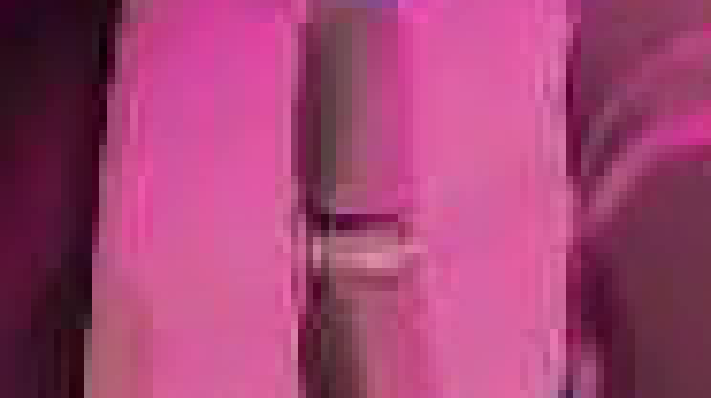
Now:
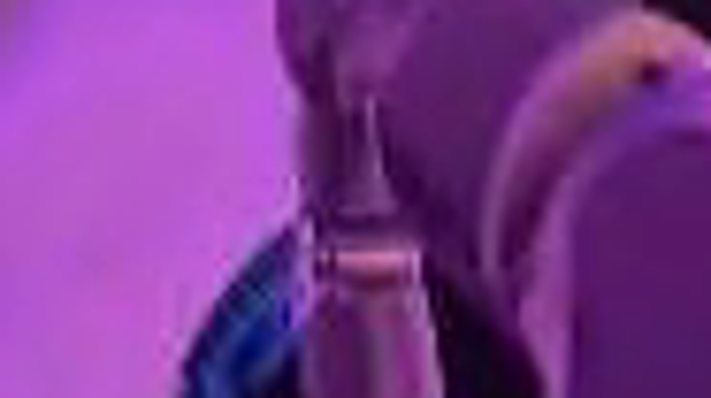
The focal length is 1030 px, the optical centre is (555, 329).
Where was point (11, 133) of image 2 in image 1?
[541, 70]
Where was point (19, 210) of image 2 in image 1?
[526, 139]
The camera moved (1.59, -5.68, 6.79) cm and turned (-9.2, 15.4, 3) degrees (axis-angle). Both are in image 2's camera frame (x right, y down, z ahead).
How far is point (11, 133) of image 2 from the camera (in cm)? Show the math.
Match in image 1: (541, 70)
Lens distortion: too large to triangulate
Depth ≈ 14.2 cm
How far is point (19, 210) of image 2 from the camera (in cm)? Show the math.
Match in image 1: (526, 139)
Lens distortion: too large to triangulate
Depth ≈ 15.9 cm
